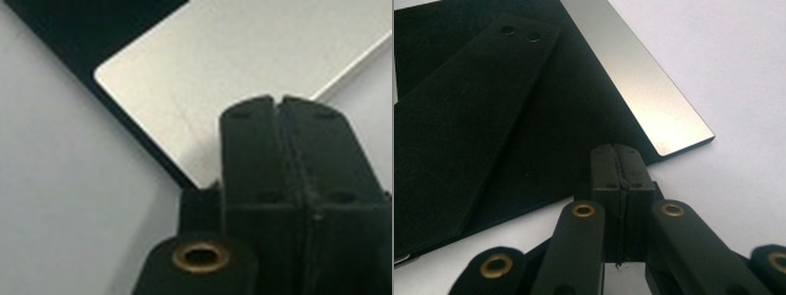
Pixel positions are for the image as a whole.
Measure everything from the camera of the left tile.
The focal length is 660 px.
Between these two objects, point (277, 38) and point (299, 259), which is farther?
point (277, 38)

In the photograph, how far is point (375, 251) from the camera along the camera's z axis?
0.076m

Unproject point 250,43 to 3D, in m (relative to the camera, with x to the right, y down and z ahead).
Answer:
(0.010, -0.017, 0.113)

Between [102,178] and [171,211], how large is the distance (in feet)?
0.043

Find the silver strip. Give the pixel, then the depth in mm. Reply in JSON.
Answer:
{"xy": [323, 4], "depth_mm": 118}

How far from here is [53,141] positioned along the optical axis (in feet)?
0.370

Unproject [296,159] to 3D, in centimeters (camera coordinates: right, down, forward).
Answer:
(1.4, 0.2, 8.8)

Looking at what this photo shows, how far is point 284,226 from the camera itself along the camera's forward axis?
7.8 cm

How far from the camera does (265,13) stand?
11.6 centimetres

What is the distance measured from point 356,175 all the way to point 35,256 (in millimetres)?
52

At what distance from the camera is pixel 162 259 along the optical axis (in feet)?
0.241

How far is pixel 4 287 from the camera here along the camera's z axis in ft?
0.334

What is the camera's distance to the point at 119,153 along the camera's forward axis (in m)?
0.112

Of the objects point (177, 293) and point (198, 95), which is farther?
point (198, 95)

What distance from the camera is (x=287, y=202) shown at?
7.8cm

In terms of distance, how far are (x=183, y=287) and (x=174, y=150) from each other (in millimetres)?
43
